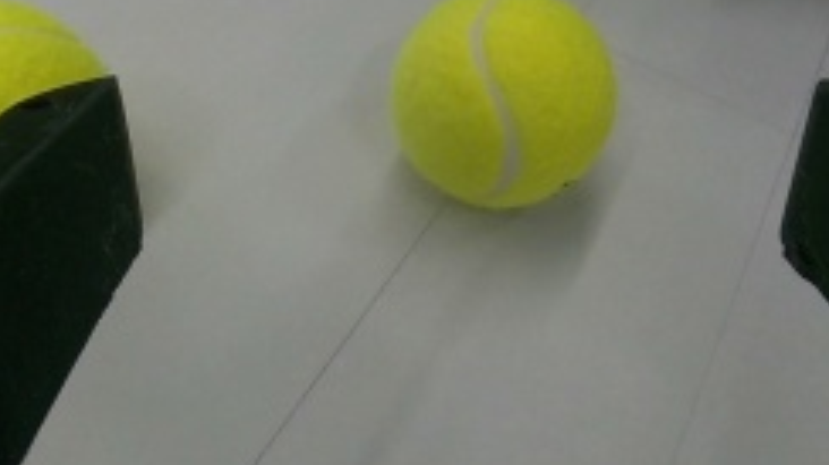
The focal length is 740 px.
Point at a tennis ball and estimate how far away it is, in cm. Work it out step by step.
Pixel: (501, 83)
Endpoints: (392, 95), (616, 95)
Size in pixels = 616 - 392 = 224 px
Actual size: about 6.3 cm
Depth = focal length * actual size / size in pixels = 740 * 6.3 / 224 = 20.8 cm
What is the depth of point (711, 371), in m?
0.209
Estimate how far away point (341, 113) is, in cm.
25.6
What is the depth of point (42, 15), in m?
0.197
